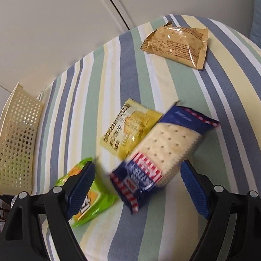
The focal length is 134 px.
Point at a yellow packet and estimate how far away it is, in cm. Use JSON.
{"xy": [129, 128], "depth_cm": 15.3}
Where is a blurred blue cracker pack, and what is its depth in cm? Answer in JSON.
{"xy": [160, 155], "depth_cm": 11.8}
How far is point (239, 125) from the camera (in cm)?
11.3
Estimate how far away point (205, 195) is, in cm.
6.5
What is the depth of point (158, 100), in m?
0.165
